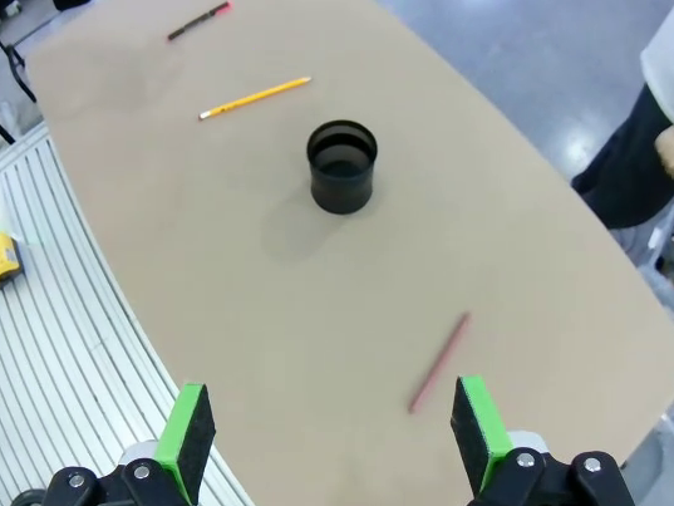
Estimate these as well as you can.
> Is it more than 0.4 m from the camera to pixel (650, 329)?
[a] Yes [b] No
a
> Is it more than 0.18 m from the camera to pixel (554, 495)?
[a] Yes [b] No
b
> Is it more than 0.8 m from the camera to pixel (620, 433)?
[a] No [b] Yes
a
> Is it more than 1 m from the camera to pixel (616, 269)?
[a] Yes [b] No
b
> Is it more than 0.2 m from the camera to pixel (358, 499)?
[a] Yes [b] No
a
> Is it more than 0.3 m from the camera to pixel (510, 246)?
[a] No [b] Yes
b
